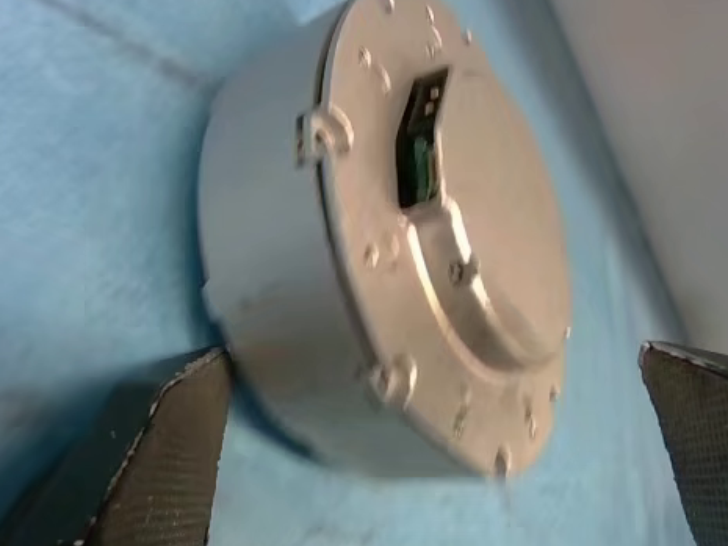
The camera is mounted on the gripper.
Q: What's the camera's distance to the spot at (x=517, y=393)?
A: Around 11.4 cm
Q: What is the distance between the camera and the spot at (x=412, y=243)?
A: Around 9.6 cm
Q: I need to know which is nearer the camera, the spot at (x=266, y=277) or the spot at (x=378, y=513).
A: The spot at (x=266, y=277)
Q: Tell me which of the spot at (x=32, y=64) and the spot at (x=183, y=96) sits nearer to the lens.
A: The spot at (x=32, y=64)
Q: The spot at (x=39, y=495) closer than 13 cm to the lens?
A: Yep
